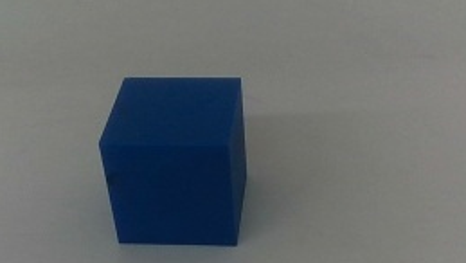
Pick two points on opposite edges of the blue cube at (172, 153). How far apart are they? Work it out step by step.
Real size ~ 6.9 cm
Opposite edges: (172, 78), (172, 244)
Apparent size = 244 - 78 = 166 px
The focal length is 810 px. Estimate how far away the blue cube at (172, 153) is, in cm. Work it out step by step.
Distance = focal length * real size / apparent size = 810 * 6.9 / 166 = 33.7 cm
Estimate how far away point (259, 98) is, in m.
0.43
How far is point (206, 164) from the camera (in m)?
0.31
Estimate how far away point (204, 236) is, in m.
0.33
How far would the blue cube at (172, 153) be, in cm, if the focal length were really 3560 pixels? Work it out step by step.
Distance = focal length * real size / apparent size = 3560 * 6.9 / 166 = 148.0 cm
